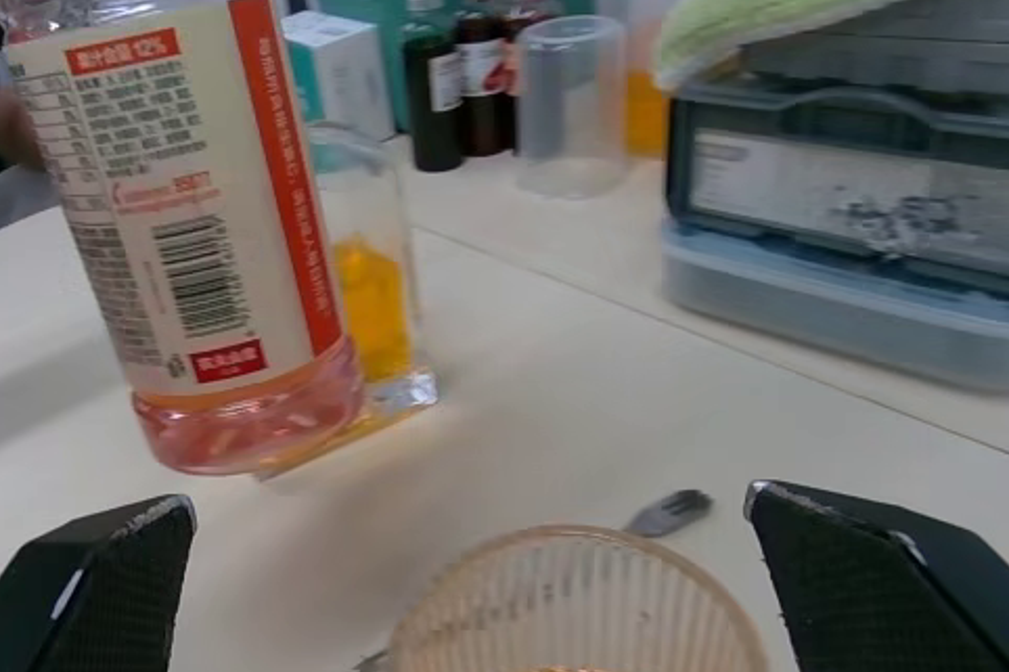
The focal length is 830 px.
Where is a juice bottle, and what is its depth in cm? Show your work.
Position in the image: (191, 210)
Edges: (72, 232), (306, 152)
Size in pixels = √((306 - 72)² + (232 - 152)²) = 247 px
True size ≈ 6.2 cm
Distance from the camera = focal length × true size / size in pixels = 830 × 6.2 / 247 = 20.8 cm
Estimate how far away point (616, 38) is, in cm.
47.1
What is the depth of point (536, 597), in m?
0.18
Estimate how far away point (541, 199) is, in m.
0.52
